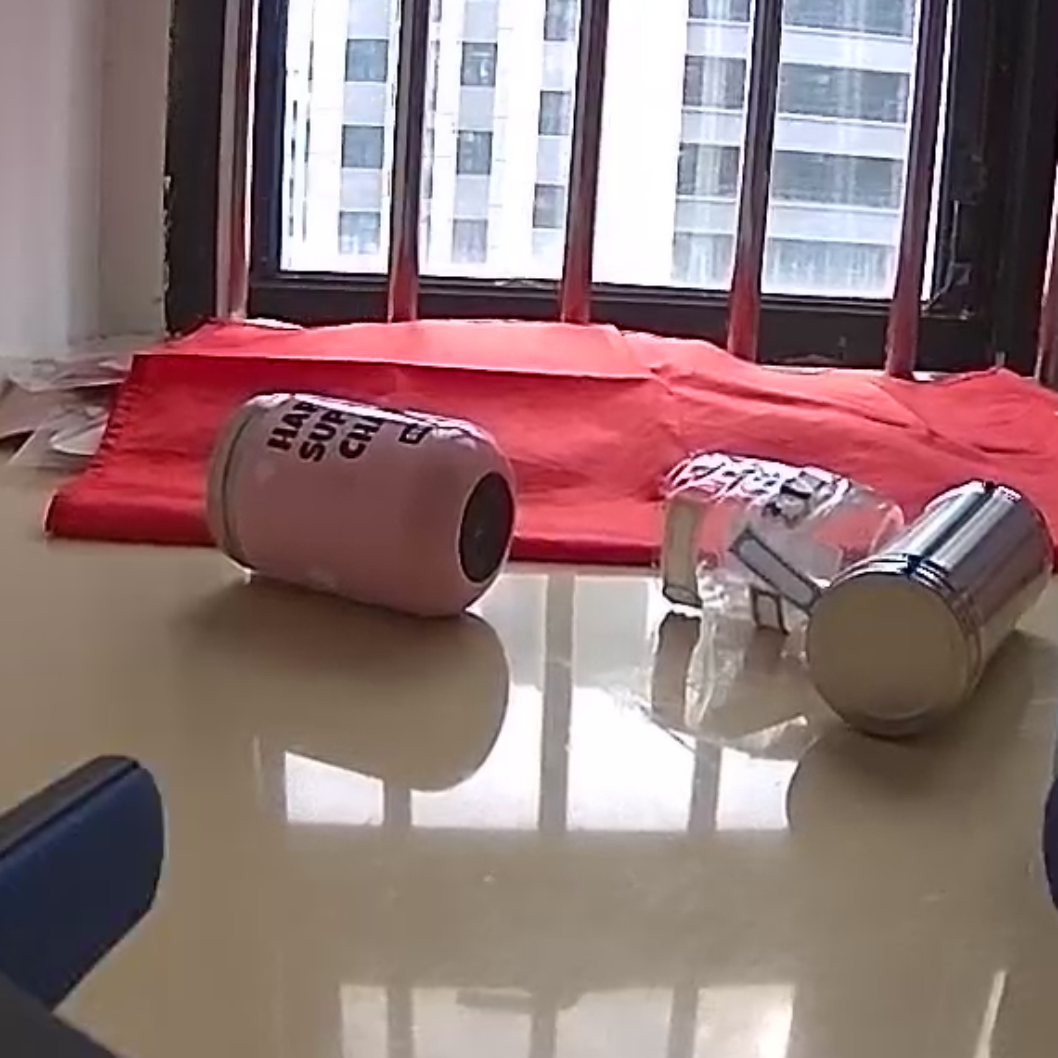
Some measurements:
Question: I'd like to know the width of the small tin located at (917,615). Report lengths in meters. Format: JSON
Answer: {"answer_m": 0.056}

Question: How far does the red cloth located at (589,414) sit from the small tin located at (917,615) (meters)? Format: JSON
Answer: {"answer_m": 0.343}

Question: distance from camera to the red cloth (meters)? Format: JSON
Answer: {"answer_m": 0.775}

